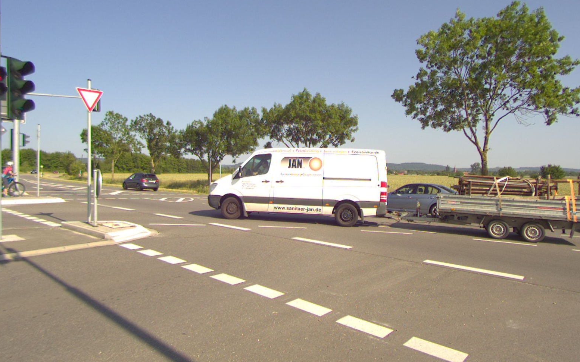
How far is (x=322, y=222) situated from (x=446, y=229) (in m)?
3.55

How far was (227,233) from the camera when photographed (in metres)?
8.63

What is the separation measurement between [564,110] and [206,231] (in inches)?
974

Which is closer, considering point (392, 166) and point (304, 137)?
point (392, 166)

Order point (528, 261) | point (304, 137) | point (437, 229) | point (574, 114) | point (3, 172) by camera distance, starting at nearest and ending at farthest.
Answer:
point (528, 261)
point (437, 229)
point (3, 172)
point (574, 114)
point (304, 137)

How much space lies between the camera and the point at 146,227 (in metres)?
8.71

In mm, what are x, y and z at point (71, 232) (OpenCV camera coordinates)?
(-4569, 1042, 7483)

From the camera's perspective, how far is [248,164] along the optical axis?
11635mm

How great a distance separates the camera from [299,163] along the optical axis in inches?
450

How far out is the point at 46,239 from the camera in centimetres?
673

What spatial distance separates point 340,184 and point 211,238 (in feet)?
15.6

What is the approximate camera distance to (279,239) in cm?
798

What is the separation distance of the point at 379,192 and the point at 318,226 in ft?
6.79

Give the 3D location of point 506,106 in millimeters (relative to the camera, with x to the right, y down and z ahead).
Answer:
(13354, -4440, 23327)

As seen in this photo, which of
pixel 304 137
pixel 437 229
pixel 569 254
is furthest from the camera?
pixel 304 137

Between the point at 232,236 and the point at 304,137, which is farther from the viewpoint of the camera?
the point at 304,137

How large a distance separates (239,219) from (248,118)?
32.4 meters

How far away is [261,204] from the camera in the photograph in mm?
11619

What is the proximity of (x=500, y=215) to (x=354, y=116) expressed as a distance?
23960 mm

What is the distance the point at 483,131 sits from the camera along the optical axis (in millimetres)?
24660

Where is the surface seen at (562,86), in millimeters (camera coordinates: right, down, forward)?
(16820, -5607, 23457)

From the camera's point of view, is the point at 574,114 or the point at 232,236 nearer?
the point at 232,236

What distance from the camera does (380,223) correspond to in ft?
38.2
